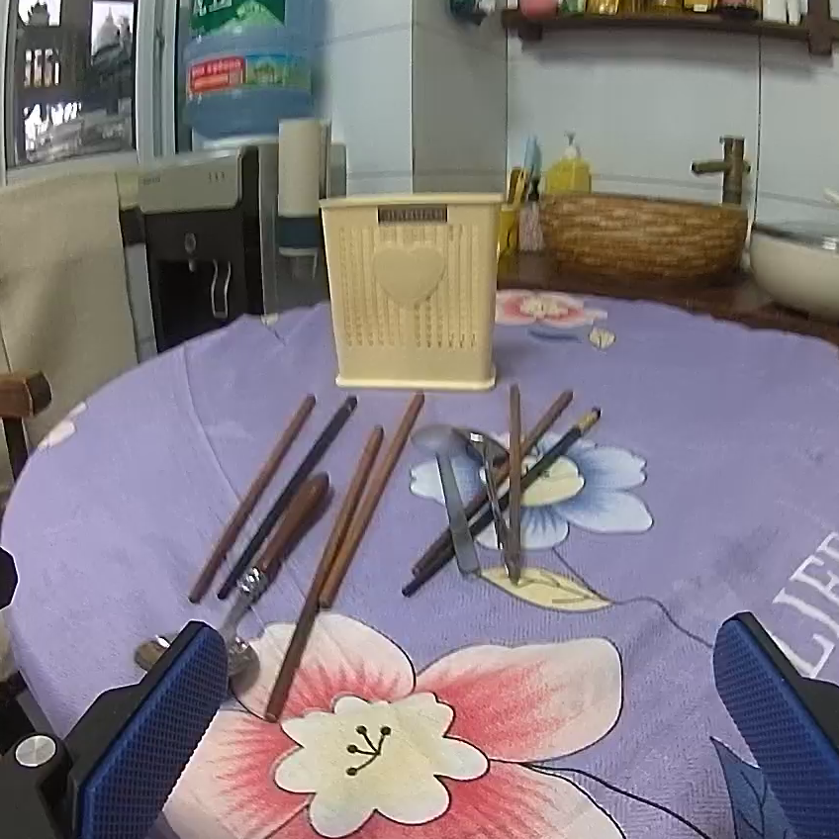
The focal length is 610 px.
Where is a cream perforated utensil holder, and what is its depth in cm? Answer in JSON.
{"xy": [410, 262], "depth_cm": 44.9}
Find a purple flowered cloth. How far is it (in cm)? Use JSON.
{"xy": [503, 834], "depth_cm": 15.2}
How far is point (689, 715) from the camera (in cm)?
18.5
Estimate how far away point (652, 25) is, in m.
1.027
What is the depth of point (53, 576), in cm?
25.6
